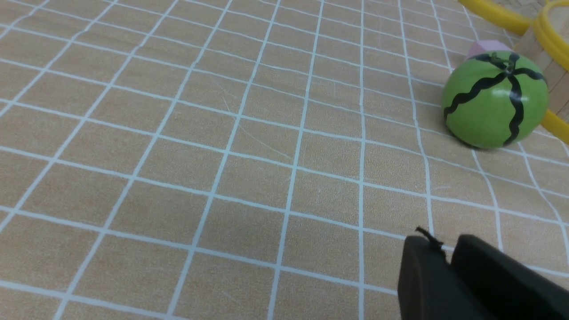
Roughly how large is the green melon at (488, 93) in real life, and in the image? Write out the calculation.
Real size ≈ 7.3 cm
Edge pixels: (460, 64), (528, 135)
Size in pixels = √((528 − 460)² + (135 − 64)²) = 98 px
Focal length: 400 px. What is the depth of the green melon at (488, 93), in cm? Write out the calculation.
Depth = focal length × real size / size in pixels = 400 × 7.3 / 98 = 29.8 cm
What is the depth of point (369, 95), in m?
0.36
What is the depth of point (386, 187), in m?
0.28
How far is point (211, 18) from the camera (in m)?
0.39
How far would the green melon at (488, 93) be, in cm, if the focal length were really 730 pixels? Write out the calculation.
Depth = focal length × real size / size in pixels = 730 × 7.3 / 98 = 54.4 cm
